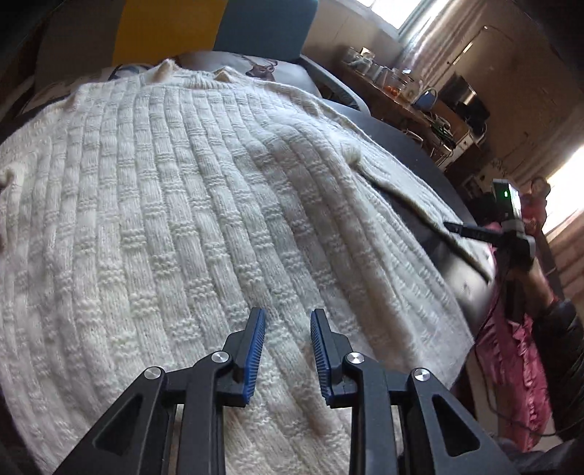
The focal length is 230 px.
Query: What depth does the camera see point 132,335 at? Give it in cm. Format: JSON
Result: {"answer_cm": 9}
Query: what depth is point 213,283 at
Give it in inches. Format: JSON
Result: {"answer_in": 5}
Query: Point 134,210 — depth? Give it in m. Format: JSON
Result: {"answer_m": 0.12}
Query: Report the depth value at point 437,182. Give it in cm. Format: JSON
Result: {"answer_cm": 46}
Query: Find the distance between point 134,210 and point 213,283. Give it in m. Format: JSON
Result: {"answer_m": 0.08}
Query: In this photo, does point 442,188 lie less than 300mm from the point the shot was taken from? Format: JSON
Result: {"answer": false}
